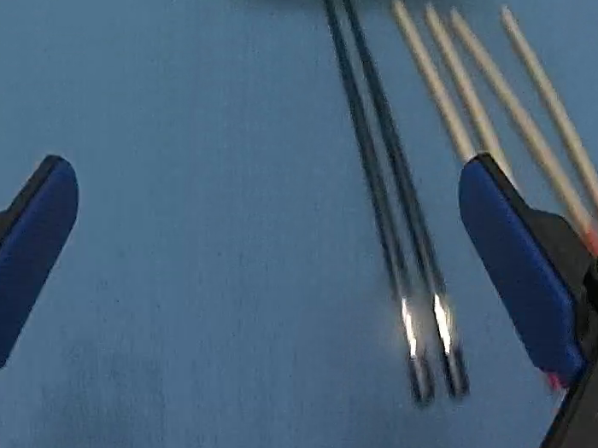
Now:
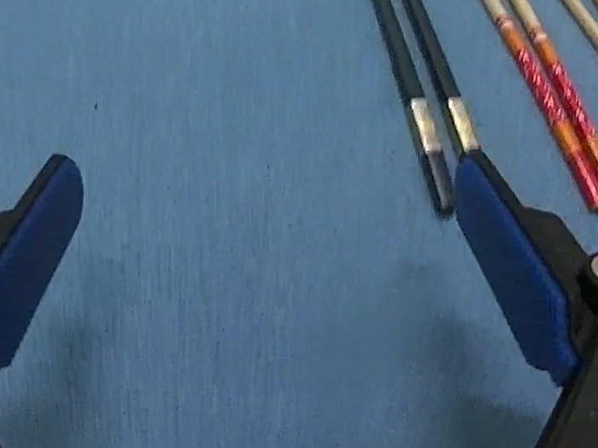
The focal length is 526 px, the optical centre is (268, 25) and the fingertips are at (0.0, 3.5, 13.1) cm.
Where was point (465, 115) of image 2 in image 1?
[448, 308]
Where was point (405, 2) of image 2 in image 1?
[400, 195]
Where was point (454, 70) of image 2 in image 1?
[441, 263]
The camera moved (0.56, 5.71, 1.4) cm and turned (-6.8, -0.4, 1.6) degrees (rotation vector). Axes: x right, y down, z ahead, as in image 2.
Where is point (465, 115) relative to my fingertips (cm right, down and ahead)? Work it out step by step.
Match in image 1: (448, 308)
Lens distortion: too large to triangulate
Depth by eye ≈ 17.2 cm
Right of the camera ≈ 6.8 cm
Down from the camera ≈ 3.1 cm
From the fingertips = (right, down, depth) - fingertips = (6.8, 3.1, 17.2) - (0.0, 3.5, 13.1) = (6.8, -0.4, 4.1) cm
Would closing now pinch that exact spot? no
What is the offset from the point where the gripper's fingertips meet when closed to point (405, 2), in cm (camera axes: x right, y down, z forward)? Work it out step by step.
Match in image 1: (400, 195)
Lens distortion: too large to triangulate
Depth by eye ≈ 21.4 cm
Right of the camera = (x - centre x) * depth / focal length = (405 - 268) * 21.4 / 526 = 5.6 cm
Down from the camera = (y - centre y) * depth / focal length = (2 - 25) * 21.4 / 526 = -0.9 cm
From the fingertips = (right, down, depth) - fingertips = (5.6, -0.9, 21.4) - (0.0, 3.5, 13.1) = (5.6, -4.4, 8.3) cm
Would closing now pinch that exact spot? no
